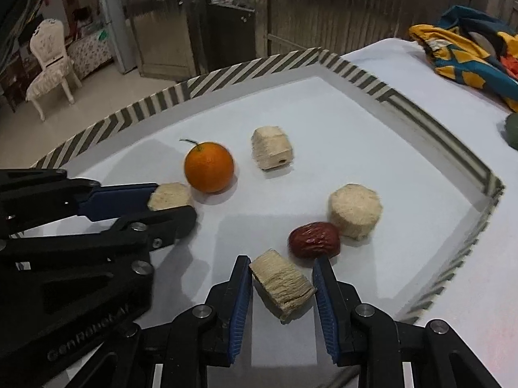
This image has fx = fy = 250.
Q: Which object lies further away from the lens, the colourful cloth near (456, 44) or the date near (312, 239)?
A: colourful cloth
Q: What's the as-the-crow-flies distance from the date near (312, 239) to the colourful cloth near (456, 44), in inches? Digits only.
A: 16.0
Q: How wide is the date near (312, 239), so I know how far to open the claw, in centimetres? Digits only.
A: 1.8
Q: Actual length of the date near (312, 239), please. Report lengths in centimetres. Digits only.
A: 2.7
